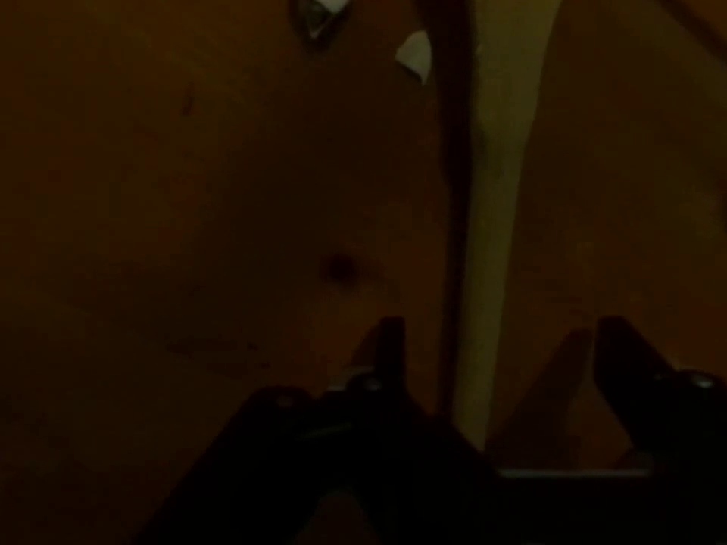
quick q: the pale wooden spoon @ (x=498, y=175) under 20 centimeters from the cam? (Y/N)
Y
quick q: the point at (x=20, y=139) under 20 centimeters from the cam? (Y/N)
Y
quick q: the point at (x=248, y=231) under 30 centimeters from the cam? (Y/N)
Y
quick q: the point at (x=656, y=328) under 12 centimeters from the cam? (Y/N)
N
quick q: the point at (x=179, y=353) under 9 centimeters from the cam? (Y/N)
N
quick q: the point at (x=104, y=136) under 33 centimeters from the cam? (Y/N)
Y
